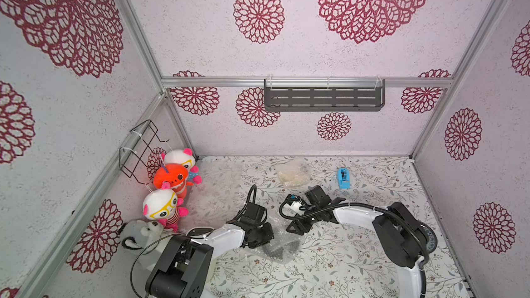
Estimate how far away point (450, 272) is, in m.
0.86
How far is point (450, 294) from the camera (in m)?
0.81
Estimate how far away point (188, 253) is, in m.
0.51
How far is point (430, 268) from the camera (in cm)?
87.3
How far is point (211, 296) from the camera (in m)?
0.60
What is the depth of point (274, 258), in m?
0.87
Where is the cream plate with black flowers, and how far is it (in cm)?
(292, 172), 111.7 cm
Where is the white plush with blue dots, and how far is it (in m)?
(185, 157), 0.959 m
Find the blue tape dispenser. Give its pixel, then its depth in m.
(344, 175), 1.107 m
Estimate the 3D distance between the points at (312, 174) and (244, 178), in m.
0.34
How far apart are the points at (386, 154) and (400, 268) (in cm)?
82.9
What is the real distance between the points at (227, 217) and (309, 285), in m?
0.44
